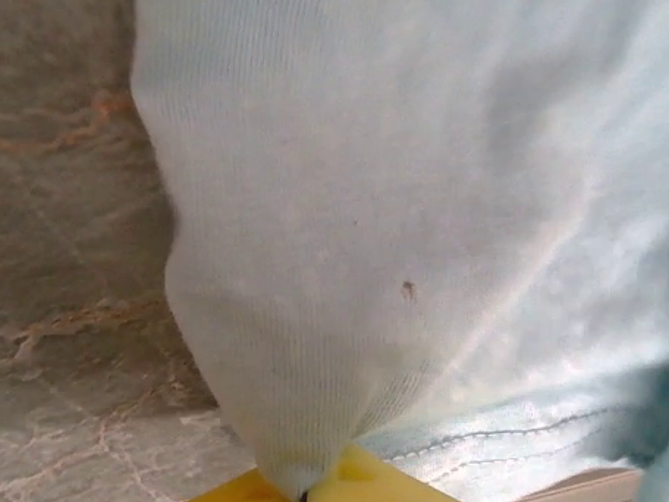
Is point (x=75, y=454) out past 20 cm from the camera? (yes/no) no
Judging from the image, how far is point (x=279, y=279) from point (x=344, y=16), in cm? I'd say 3.4 cm.
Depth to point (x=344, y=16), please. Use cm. Roughly 6.7 cm from the viewpoint.
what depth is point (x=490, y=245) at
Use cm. Roughly 9.6 cm.
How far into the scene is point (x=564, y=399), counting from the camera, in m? Maybe 0.131 m.
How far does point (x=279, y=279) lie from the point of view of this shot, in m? The camera is 0.079 m from point (x=279, y=279).
